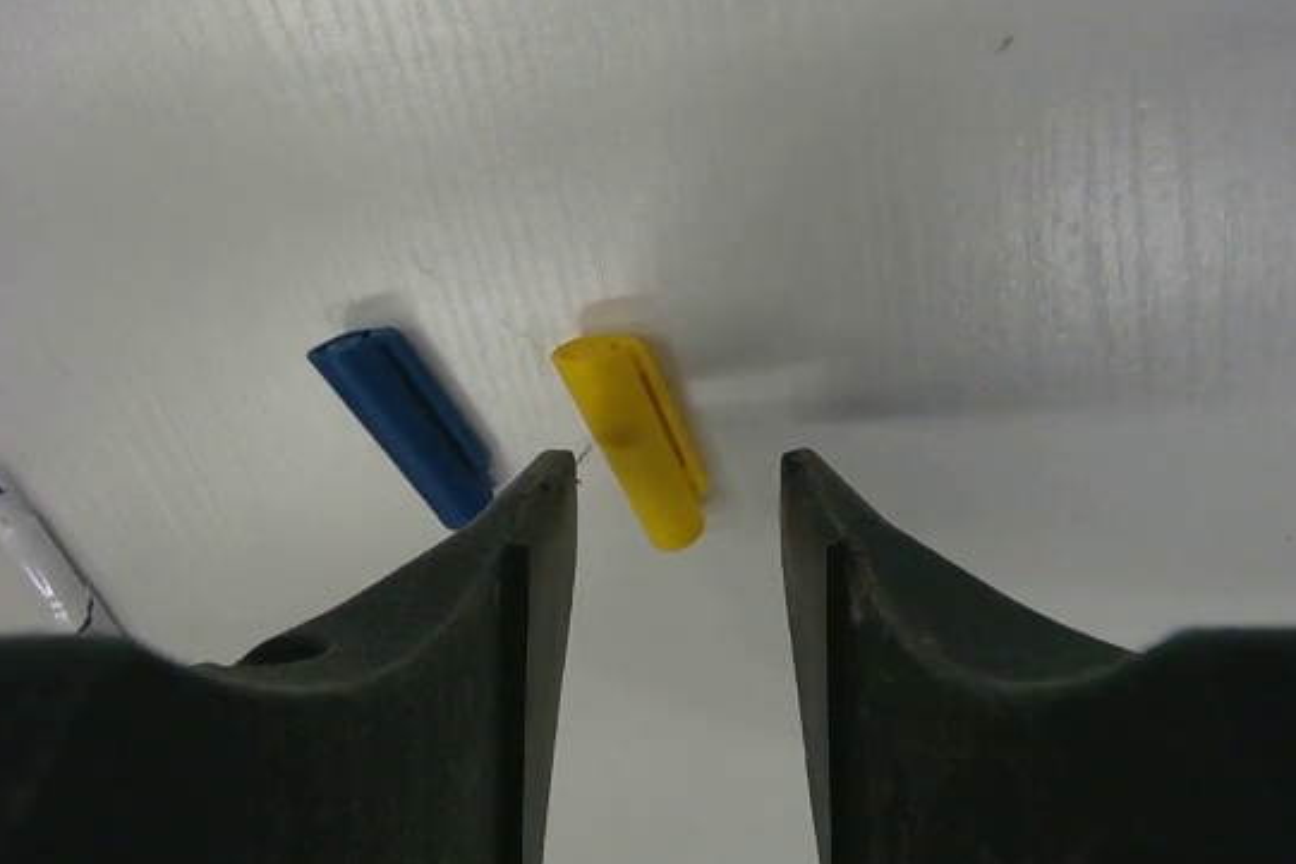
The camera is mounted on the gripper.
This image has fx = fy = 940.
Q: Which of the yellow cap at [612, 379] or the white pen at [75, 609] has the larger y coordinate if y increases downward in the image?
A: the white pen
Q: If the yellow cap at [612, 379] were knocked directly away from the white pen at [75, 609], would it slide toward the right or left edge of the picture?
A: right
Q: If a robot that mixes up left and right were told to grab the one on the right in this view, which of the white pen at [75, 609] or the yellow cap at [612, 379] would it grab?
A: the white pen
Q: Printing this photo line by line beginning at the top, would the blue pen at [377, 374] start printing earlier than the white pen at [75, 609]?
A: yes
